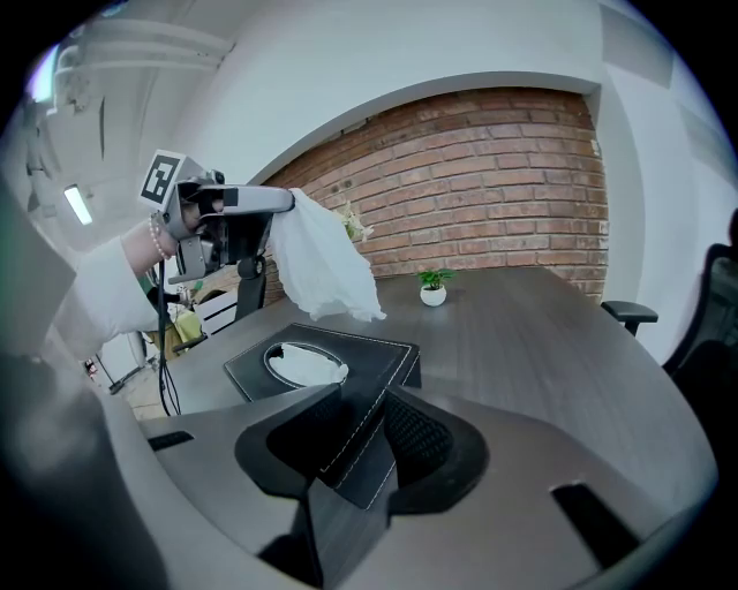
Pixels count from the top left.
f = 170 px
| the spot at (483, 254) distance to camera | 58.1 centimetres. |
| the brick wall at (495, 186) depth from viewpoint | 46.9 centimetres. |
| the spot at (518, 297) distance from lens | 34.8 centimetres. |
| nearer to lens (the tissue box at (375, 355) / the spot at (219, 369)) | The tissue box at (375, 355). |
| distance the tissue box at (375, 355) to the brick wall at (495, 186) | 71.8 centimetres. |
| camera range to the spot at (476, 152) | 44.5 centimetres. |
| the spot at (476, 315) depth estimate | 33.7 centimetres. |
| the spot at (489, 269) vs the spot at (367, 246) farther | The spot at (367, 246). |
